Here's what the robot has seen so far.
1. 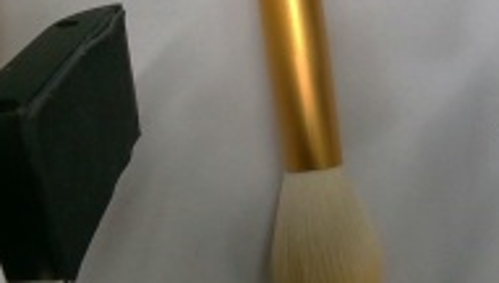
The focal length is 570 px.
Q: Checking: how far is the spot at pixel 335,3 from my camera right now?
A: 121mm.
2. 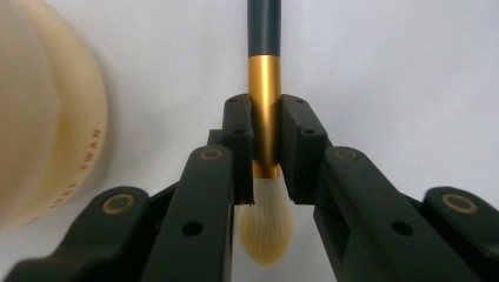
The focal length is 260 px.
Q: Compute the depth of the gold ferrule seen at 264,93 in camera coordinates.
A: 101mm.
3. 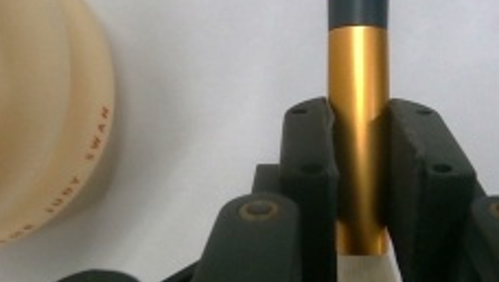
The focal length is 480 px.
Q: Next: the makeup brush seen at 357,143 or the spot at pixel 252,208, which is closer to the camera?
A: The spot at pixel 252,208.
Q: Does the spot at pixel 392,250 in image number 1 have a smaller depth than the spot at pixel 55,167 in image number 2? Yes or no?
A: No.
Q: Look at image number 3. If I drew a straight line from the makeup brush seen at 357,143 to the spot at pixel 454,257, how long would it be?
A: 34mm.
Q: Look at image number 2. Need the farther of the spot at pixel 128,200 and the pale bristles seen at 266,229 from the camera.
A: The pale bristles seen at 266,229.
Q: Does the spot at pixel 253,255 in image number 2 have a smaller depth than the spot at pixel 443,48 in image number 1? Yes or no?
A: Yes.
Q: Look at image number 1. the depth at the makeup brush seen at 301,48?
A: 113mm.
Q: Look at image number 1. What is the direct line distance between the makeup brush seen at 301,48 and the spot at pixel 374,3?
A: 22mm.
